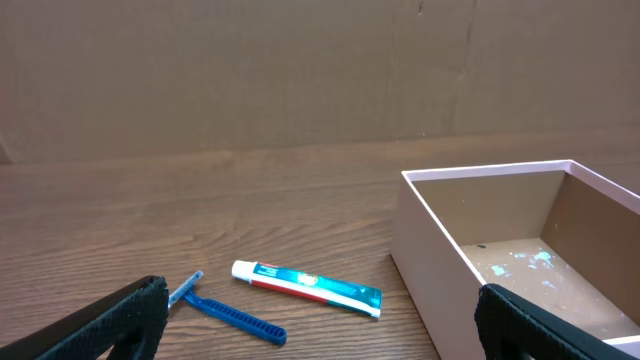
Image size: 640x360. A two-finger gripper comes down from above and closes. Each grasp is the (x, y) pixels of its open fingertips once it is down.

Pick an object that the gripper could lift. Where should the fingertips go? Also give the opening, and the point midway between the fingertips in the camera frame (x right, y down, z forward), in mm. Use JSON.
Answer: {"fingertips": [[272, 311], [300, 266]], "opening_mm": 59, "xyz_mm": [-32, 102, 312]}

